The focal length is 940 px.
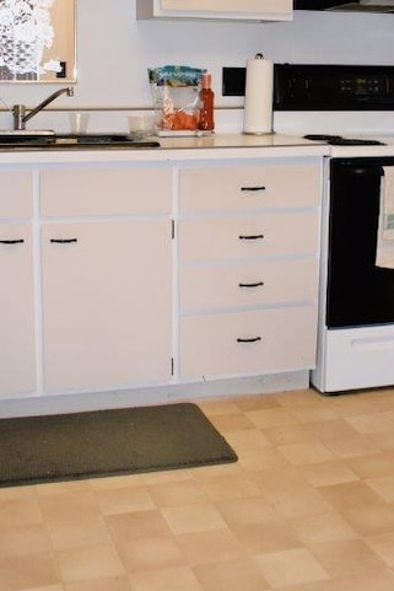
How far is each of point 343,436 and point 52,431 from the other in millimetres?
1016

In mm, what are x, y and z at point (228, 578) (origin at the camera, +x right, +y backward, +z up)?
(82, -2450, -715)

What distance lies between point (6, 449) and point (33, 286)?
0.56 metres

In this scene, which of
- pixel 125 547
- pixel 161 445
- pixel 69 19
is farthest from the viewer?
pixel 69 19

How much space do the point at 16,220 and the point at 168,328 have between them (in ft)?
2.26

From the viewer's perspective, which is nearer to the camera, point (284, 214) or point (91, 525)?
point (91, 525)

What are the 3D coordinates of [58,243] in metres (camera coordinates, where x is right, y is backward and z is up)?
(-0.49, -3.31, 0.18)

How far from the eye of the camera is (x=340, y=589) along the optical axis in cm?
240

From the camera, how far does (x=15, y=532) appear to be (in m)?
2.68

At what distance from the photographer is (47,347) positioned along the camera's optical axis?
3.39m

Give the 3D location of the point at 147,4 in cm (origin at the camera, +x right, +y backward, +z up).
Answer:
(-20, -370, 116)

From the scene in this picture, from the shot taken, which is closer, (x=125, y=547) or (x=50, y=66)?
(x=125, y=547)

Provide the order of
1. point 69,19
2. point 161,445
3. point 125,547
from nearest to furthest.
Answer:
point 125,547
point 161,445
point 69,19

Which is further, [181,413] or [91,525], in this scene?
[181,413]

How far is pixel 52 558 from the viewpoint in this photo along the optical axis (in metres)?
2.55

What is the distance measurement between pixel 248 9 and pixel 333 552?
85.3 inches

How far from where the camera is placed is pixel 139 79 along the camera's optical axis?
395 centimetres

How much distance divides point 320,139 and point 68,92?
1050mm

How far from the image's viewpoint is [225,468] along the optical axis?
3077 millimetres

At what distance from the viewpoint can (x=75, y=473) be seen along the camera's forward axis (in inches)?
119

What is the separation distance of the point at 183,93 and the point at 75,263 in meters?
1.03

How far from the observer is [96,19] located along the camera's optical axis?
385cm

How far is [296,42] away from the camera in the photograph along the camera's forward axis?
4.12 m
